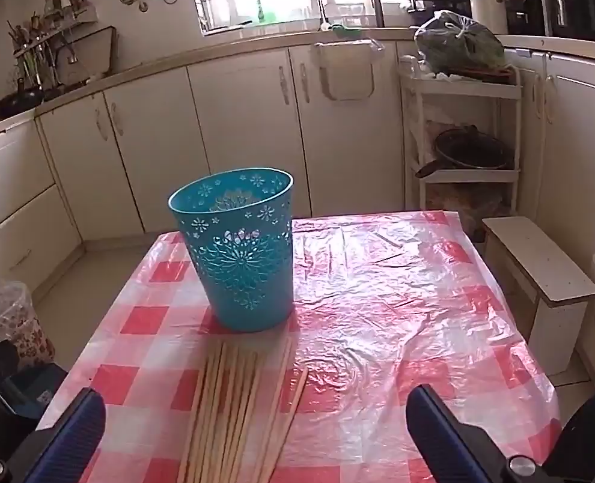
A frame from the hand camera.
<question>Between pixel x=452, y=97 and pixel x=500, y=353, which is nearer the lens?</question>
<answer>pixel x=500, y=353</answer>
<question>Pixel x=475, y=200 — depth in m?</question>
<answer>1.148</answer>
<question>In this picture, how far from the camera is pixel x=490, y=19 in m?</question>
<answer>1.037</answer>
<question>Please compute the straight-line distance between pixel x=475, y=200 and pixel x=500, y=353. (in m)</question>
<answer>0.946</answer>
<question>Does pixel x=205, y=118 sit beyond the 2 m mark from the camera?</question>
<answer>No</answer>
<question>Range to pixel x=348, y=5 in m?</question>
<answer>1.555</answer>
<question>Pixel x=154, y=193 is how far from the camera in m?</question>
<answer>1.460</answer>
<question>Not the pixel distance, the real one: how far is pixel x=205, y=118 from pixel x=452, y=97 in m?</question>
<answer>0.890</answer>
